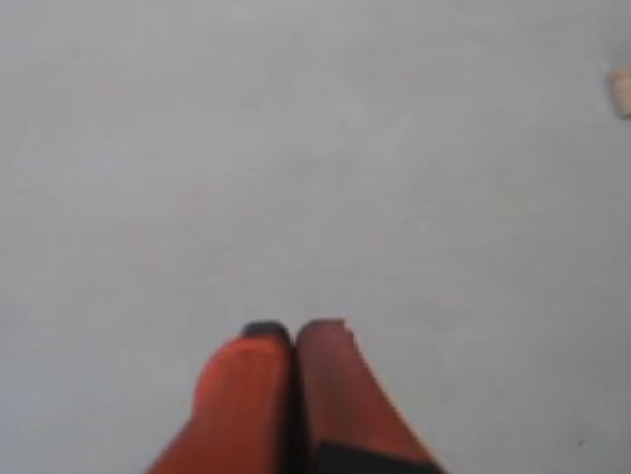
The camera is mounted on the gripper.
the spot at pixel (482, 292) camera depth:
325 millimetres.
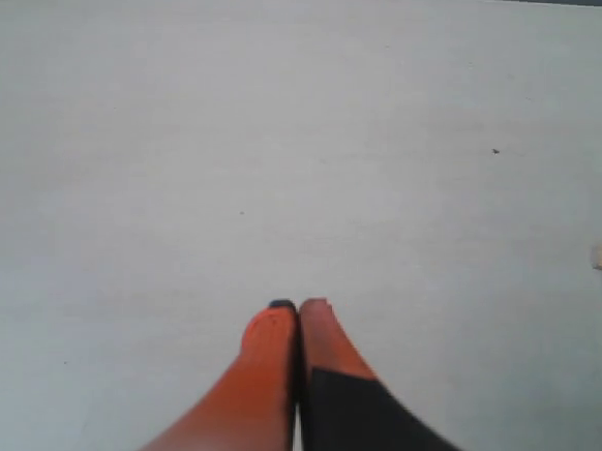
the spot at pixel (26, 444) camera depth:
306 millimetres.
